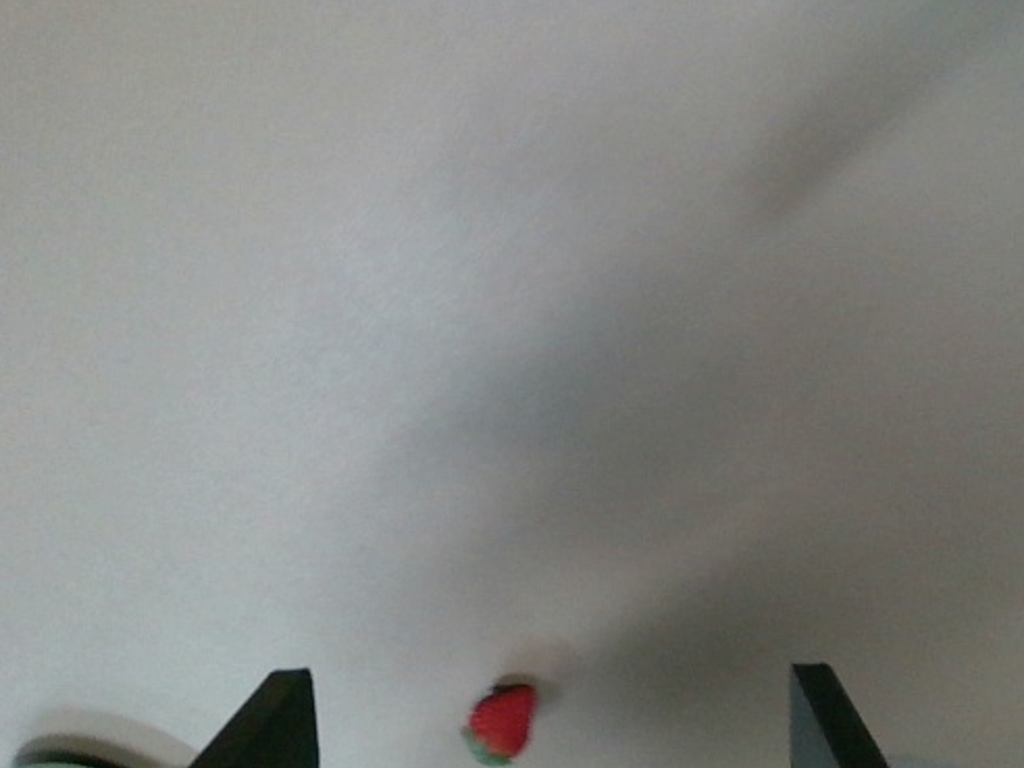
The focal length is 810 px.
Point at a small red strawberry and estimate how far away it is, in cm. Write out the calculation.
Pixel: (498, 729)
Endpoints: (470, 716), (529, 729)
Size in the image = sqrt((529 - 470)^2 + (729 - 716)^2) = 60 px
Physical size: about 2.8 cm
Depth = focal length * physical size / size in the image = 810 * 2.8 / 60 = 37.8 cm
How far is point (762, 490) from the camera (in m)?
0.298
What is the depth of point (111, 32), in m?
0.264
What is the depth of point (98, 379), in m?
0.338
